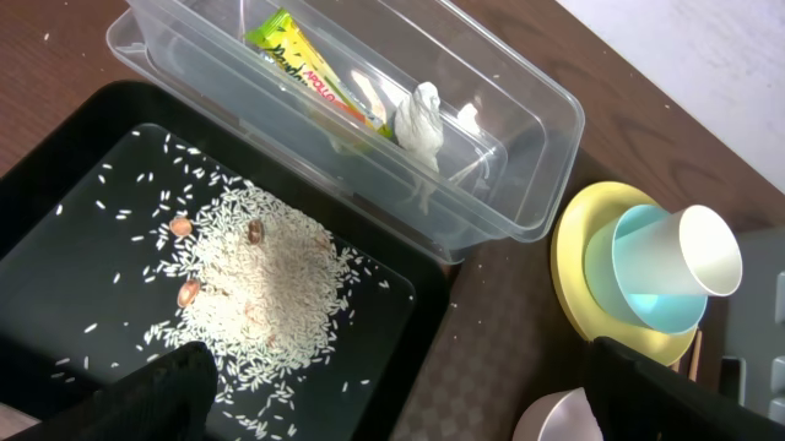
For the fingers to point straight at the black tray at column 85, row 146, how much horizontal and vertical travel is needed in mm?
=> 201 mm to the left and 4 mm up
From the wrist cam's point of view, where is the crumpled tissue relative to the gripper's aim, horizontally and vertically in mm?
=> 21 mm to the right and 6 mm up
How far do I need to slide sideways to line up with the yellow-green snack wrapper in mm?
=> 72 mm to the left
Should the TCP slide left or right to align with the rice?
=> left
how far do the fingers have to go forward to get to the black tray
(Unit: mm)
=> approx. 179 mm
